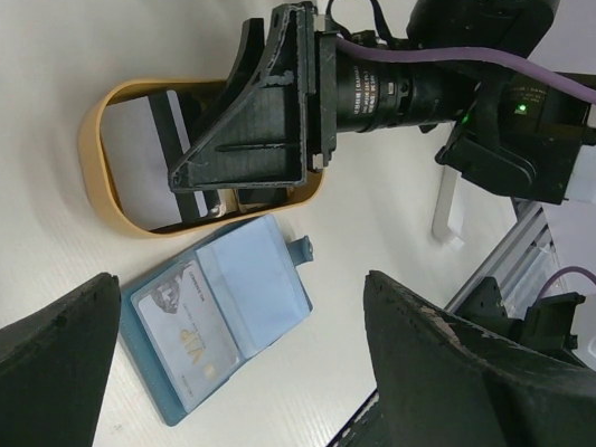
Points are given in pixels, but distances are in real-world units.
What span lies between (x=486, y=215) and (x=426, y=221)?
141mm

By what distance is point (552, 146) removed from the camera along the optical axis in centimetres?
30.7

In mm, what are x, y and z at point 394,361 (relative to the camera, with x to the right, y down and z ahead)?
(22, 33, 118)

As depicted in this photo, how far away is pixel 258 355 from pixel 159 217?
0.149 m

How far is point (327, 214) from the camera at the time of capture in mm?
461

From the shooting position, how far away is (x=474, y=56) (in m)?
0.286

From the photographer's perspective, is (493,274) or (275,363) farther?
(493,274)

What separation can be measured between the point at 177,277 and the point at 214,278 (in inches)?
1.32

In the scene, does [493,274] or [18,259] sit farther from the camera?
[493,274]

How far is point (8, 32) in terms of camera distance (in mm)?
280

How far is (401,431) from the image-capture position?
0.370 ft

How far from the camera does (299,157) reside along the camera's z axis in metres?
0.290

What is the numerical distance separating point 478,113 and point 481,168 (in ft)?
0.116

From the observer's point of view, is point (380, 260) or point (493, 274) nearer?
point (380, 260)

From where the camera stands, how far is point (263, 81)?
0.881 ft

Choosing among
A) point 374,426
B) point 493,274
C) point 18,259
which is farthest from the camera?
point 493,274

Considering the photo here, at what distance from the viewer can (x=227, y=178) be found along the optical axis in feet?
0.944

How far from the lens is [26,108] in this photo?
0.284 metres

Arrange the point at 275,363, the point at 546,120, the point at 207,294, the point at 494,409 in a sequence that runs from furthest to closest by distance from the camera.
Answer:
the point at 275,363
the point at 207,294
the point at 546,120
the point at 494,409

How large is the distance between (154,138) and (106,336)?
0.215 metres

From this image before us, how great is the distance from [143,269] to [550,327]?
0.397 m

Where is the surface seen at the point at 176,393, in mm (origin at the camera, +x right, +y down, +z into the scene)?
(-85, 118, 329)

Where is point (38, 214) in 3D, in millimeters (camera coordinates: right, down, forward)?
(-162, -6, 286)
